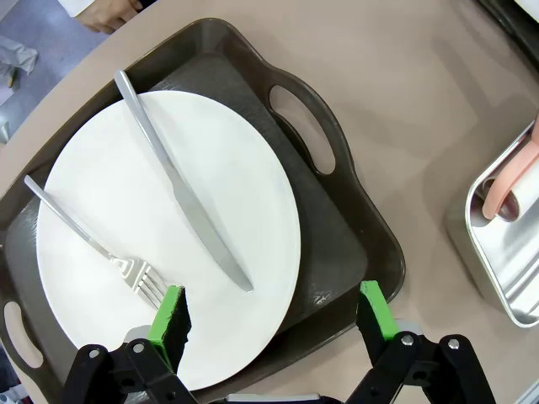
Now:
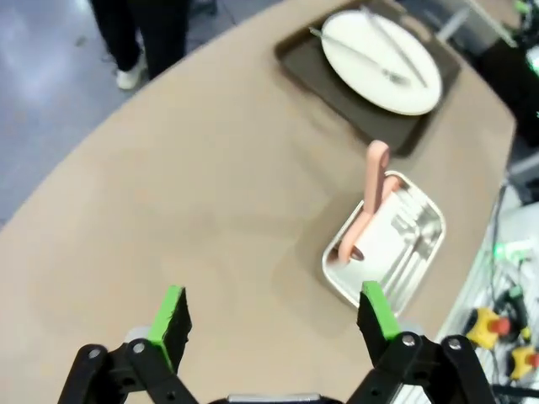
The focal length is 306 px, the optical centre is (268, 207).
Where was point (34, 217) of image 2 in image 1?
[78, 88]
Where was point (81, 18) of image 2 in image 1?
out of view
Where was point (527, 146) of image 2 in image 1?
out of view
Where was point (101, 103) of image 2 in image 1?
hidden
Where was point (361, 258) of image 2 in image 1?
[513, 216]
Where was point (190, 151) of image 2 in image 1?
[291, 19]
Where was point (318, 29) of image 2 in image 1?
out of view
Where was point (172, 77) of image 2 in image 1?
out of view
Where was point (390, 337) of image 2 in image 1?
on the gripper
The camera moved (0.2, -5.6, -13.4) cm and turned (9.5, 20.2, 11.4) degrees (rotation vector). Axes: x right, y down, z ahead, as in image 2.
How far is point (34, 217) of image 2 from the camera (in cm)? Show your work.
Match in image 1: (78, 88)
Lens distortion: too large to triangulate
Estimated depth ≈ 33.8 cm
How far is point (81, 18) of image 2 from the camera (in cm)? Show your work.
Match in image 1: out of view, so can't triangulate
Estimated depth ≈ 139.0 cm
